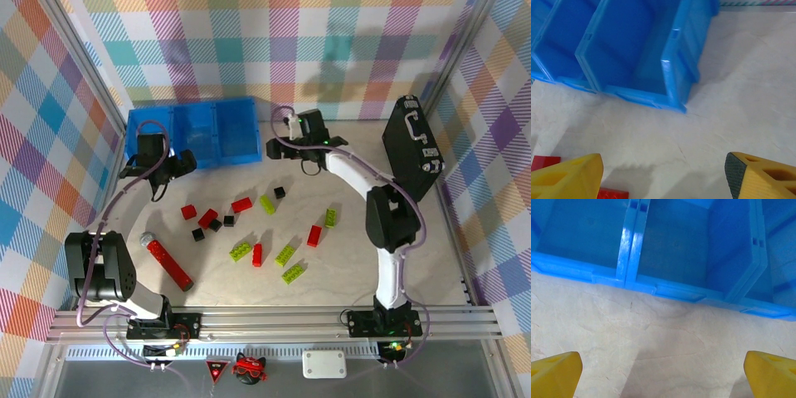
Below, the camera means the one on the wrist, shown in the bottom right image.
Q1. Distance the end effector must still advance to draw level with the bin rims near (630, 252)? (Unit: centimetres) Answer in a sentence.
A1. Along the tool axis, the bin rims near (630, 252) sits beyond the tool tip by 12.0 cm.

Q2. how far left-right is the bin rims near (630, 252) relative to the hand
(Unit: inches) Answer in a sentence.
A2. The horizontal offset in the image from the tool tip to the bin rims near (630, 252) is 1.4 in left.

